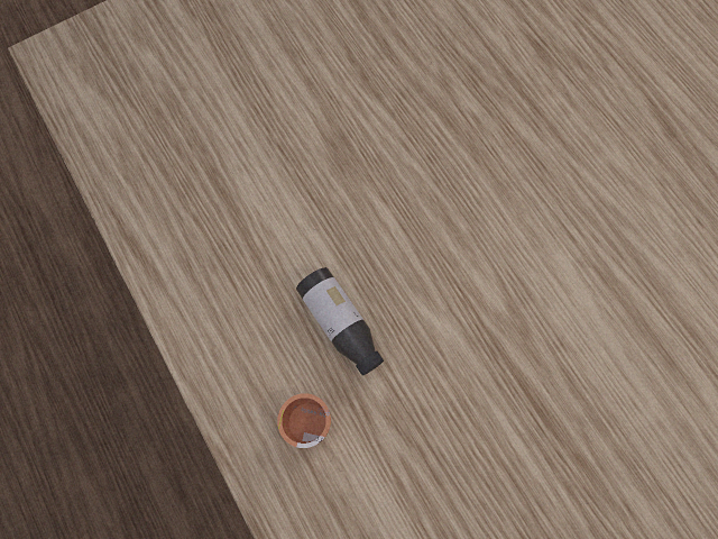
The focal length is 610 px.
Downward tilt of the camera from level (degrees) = 73
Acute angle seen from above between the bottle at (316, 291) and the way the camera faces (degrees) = 30
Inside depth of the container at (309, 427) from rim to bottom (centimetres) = 3.7
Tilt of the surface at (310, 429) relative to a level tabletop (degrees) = 0
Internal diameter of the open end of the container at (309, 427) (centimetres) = 4.8
